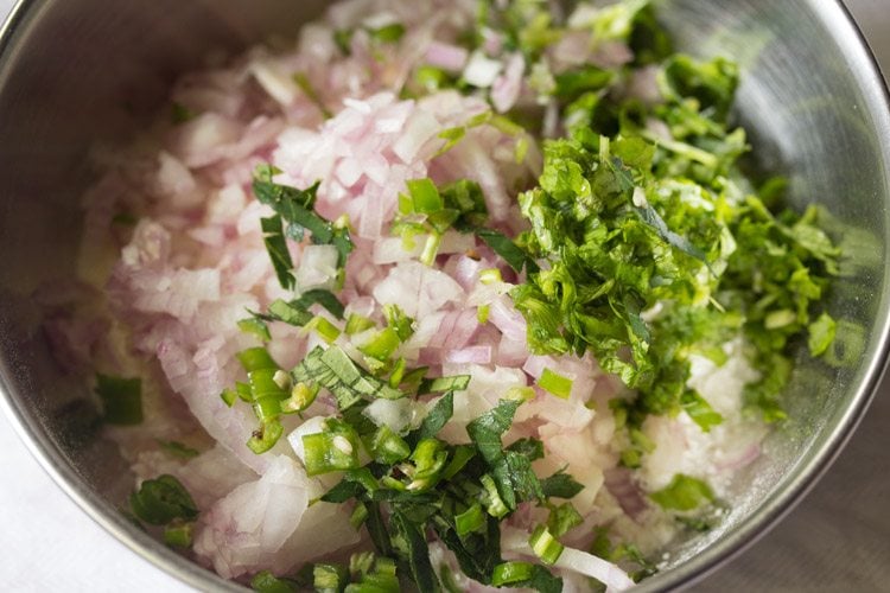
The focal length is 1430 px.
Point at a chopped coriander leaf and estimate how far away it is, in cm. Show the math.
Location: (299, 214)
Edges: (254, 172), (345, 257)
Apparent size = √((345 - 254)² + (257 - 172)²) = 125 px
Actual size ≈ 2.5 cm
Depth = focal length · actual size / apparent size = 1430 · 2.5 / 125 = 28.6 cm
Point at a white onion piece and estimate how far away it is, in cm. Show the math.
Location: (417, 289)
Edges: (374, 287), (463, 292)
Apparent size = √((463 - 374)² + (292 - 287)²) = 89 px
Actual size ≈ 1.7 cm
Depth = focal length · actual size / apparent size = 1430 · 1.7 / 89 = 27.3 cm
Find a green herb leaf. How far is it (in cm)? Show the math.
Location: (278, 250)
Edges: (269, 217), (290, 289)
Apparent size = √((290 - 269)² + (289 - 217)²) = 75 px
Actual size ≈ 1.5 cm
Depth = focal length · actual size / apparent size = 1430 · 1.5 / 75 = 28.6 cm
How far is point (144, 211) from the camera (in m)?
0.31
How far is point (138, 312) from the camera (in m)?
0.29
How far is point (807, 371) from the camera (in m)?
0.29
